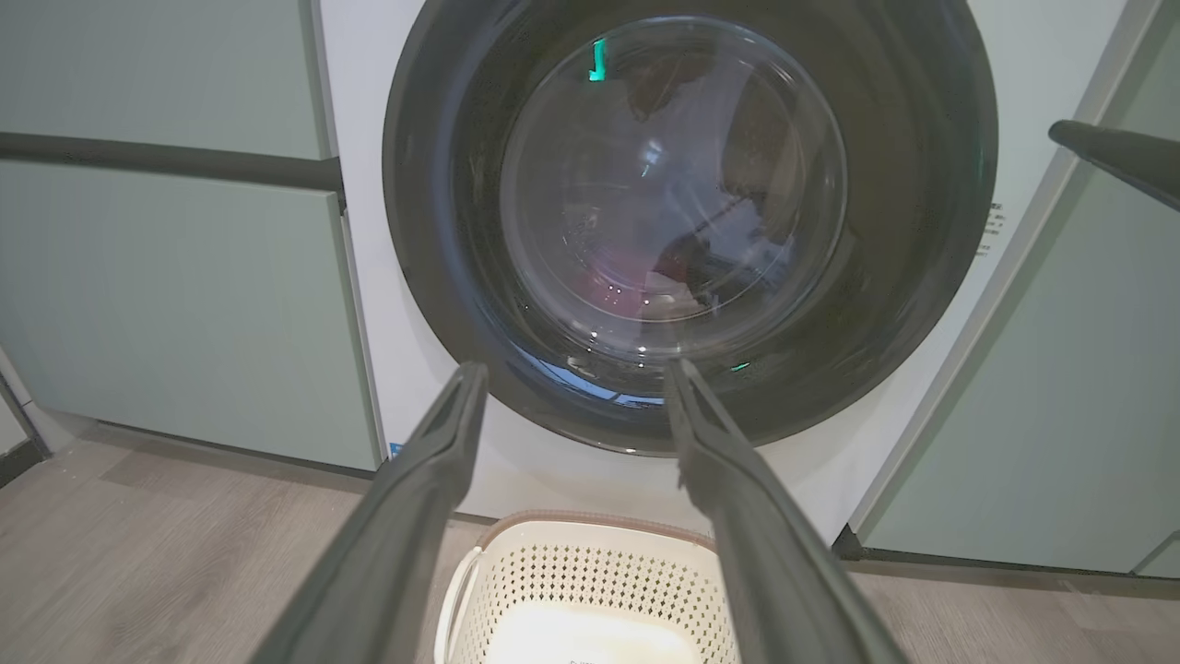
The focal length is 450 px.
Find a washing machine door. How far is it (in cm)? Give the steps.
Location: (922, 231)
Opposite edges: (390, 228), (983, 228)
Size in pixels = 983 - 390 = 593 px
True size: about 48.3 cm
Distance from the camera = focal length * true size / size in pixels = 450 * 48.3 / 593 = 36.7 cm
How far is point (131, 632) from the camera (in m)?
0.504
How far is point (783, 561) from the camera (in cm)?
6.0
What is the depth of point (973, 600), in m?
0.620
